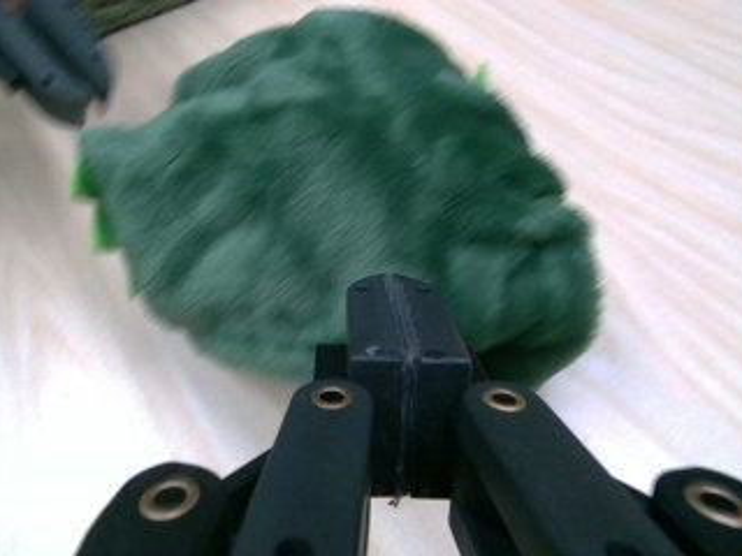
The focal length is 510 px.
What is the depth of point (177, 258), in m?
0.147
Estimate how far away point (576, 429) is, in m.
0.164
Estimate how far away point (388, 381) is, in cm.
7.6
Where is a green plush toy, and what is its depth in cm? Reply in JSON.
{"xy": [330, 167], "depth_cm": 14.6}
